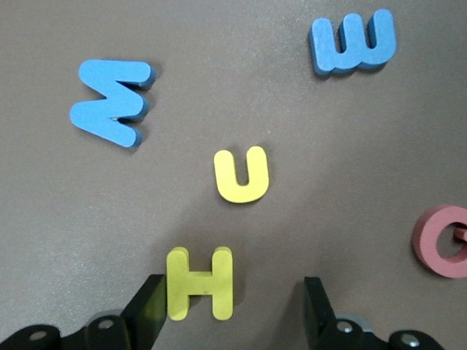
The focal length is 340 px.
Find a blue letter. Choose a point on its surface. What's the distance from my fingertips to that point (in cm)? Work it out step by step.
Where the fingertips would meet: pixel (234, 301), depth ≈ 16.4 cm
Blue letter: pixel (97, 117), depth ≈ 15.0 cm
Ahead = object depth − fingertip depth = 15.0 − 16.4 = -1.4 cm
Right of the fingertips ≈ -6.0 cm
Down from the fingertips ≈ -8.7 cm
Total distance = √(ahead² + right² + down²) = √((-1.4)² + (-6.0)² + (-8.7)²) = 10.7 cm
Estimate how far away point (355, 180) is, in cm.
15.8
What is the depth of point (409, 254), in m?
0.159
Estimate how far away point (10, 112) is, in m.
0.157
